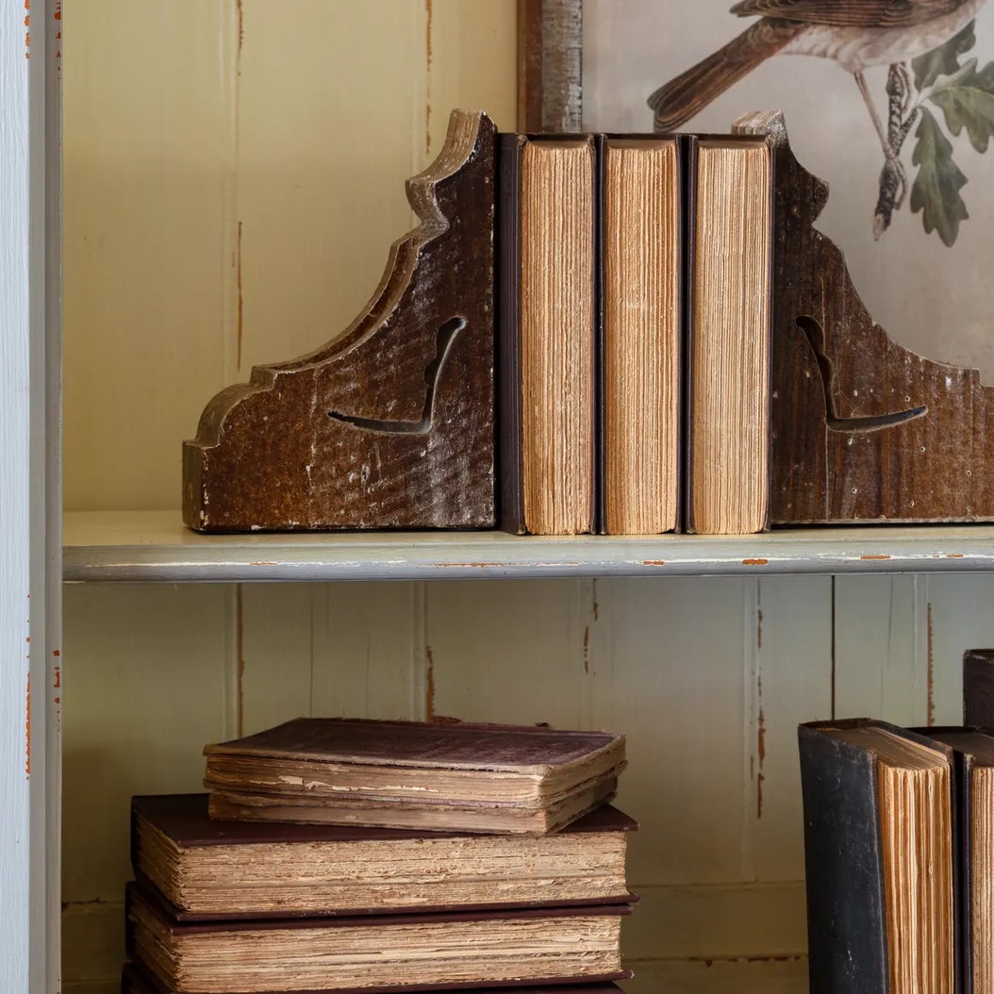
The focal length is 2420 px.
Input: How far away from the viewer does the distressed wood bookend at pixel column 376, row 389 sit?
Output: 45.6 inches
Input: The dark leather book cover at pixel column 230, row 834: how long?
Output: 9.4 inches
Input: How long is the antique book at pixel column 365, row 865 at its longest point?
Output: 9.0 inches
